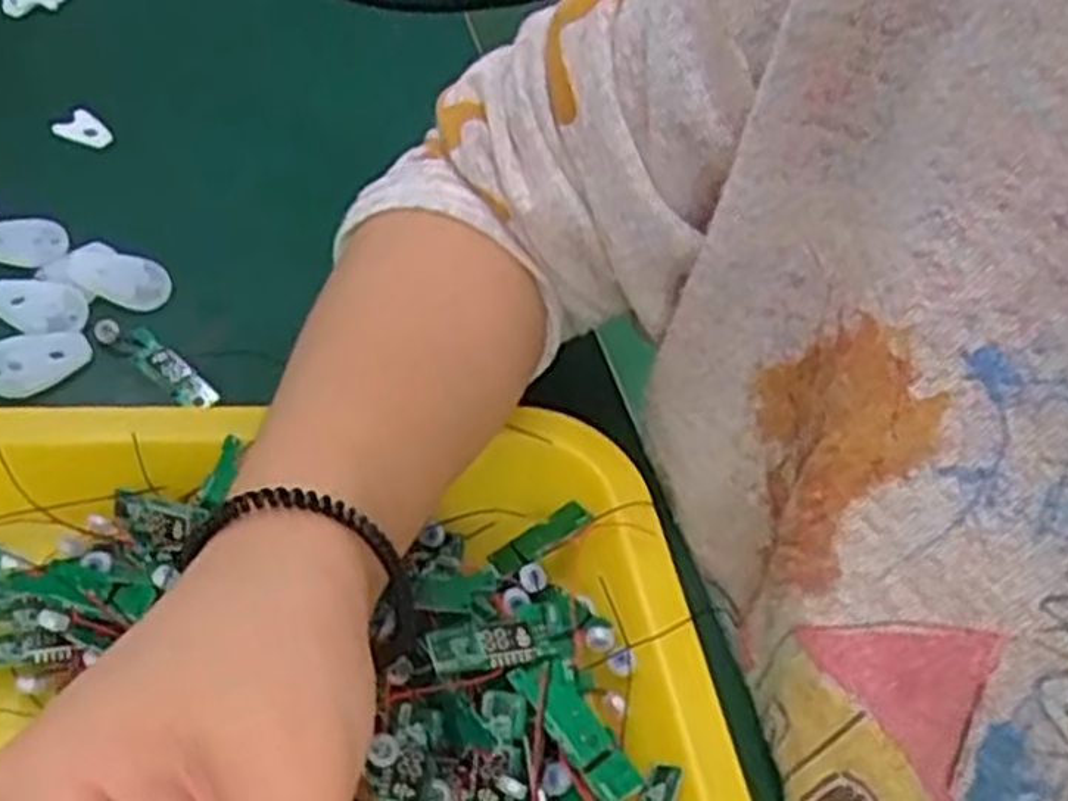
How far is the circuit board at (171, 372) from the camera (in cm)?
37.6
